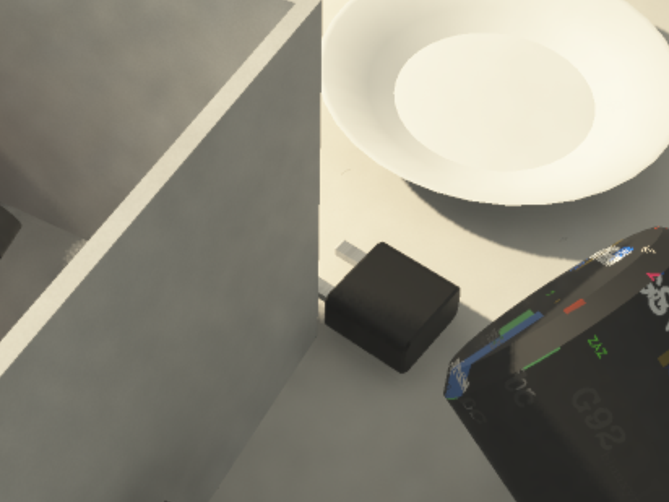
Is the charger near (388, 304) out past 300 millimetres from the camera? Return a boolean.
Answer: True
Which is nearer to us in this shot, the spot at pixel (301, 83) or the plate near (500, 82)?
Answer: The spot at pixel (301, 83).
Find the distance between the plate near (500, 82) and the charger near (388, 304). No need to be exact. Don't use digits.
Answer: One hundred sixty-one millimetres.
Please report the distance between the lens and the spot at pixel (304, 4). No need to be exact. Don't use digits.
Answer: Three hundred twenty-four millimetres.
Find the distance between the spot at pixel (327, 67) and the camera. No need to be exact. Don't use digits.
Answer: Five hundred twenty-seven millimetres.
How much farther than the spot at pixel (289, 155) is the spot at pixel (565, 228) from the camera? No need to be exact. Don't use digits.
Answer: One hundred forty-six millimetres.
